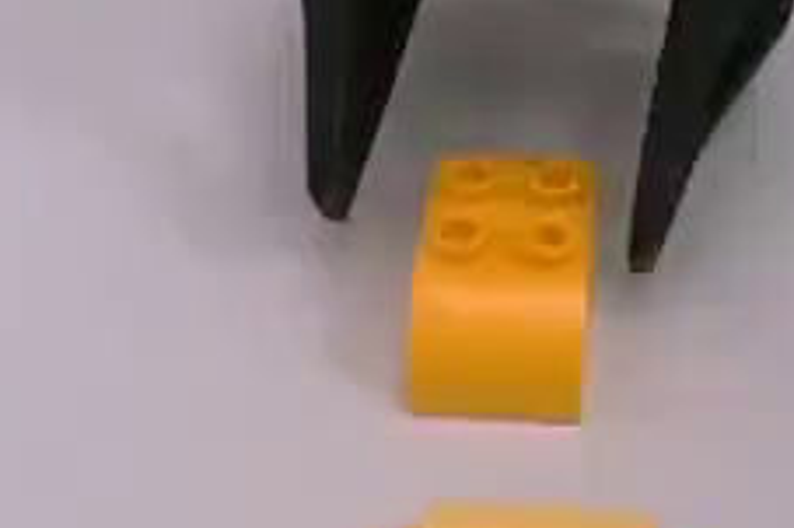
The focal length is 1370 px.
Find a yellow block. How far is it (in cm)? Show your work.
Location: (505, 257)
Endpoints: (492, 419), (511, 157)
Size in the image = sqrt((511 - 492)^2 + (419 - 157)^2) = 263 px
Physical size ≈ 5.1 cm
Depth = focal length * physical size / size in the image = 1370 * 5.1 / 263 = 26.6 cm
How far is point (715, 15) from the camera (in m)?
0.24
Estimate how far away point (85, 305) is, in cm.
26.5
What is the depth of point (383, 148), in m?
0.30
